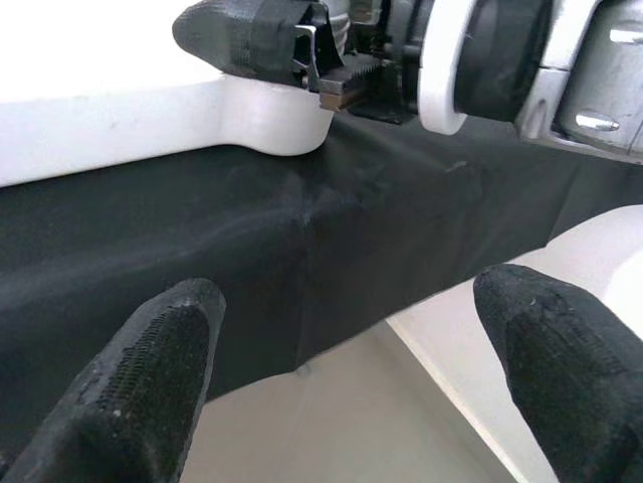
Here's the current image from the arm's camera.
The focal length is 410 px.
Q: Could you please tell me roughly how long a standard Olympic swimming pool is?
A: About 50 metres
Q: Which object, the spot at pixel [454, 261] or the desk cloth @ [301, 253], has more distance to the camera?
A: The spot at pixel [454, 261]
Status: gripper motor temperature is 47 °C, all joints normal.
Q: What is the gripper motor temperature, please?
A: 47 °C
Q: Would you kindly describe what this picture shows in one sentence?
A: Two dark gripper fingers reach in from the bottom of the view, with a black cloth draped across the middle and part of another robotic gripper beside a white object at the top.
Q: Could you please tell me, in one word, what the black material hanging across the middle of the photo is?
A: Cloth
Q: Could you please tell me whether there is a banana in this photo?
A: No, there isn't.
